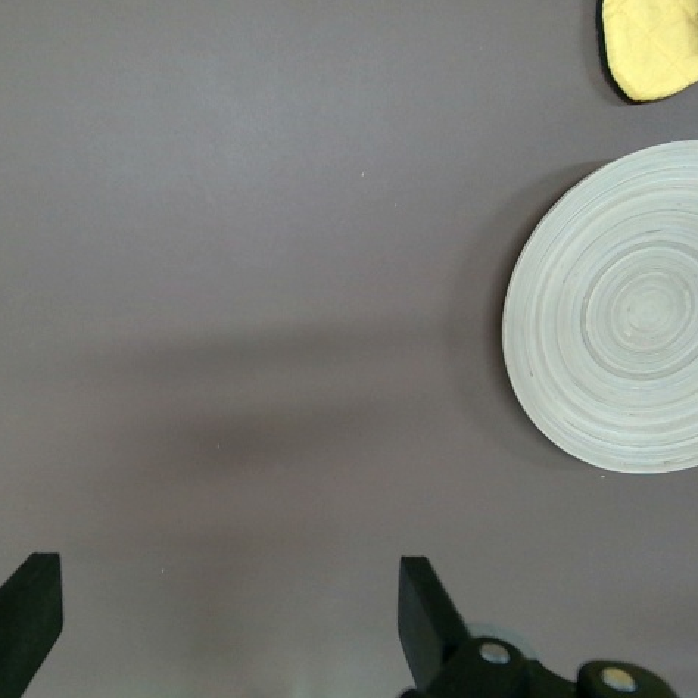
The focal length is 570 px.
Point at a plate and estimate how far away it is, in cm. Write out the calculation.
Location: (620, 329)
Edges: (619, 159), (619, 470)
Size in the image = 470 - 159 = 311 px
Actual size ≈ 28.5 cm
Distance from the camera = focal length × actual size / size in the image = 570 × 28.5 / 311 = 52.2 cm
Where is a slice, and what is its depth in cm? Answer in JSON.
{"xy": [656, 53], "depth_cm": 47.0}
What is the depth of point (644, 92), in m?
0.479
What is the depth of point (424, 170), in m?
0.504
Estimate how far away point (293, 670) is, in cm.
62.2
